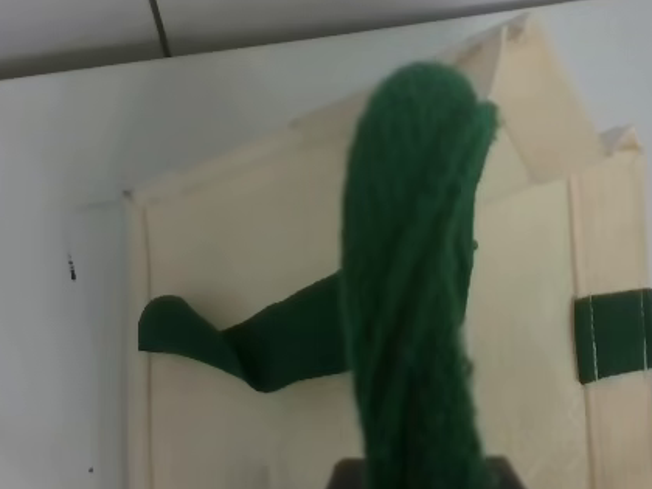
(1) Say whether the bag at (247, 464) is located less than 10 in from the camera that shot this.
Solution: no
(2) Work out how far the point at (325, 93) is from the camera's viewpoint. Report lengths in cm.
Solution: The point at (325, 93) sits about 51.3 cm away.
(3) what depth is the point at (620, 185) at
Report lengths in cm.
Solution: The depth is 48.5 cm.
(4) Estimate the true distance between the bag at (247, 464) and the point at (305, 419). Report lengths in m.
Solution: My estimate is 0.034 m.
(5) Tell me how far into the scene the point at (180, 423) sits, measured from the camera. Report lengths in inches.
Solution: Roughly 17.7 in.
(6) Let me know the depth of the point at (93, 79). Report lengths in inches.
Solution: About 20.0 in from the camera.
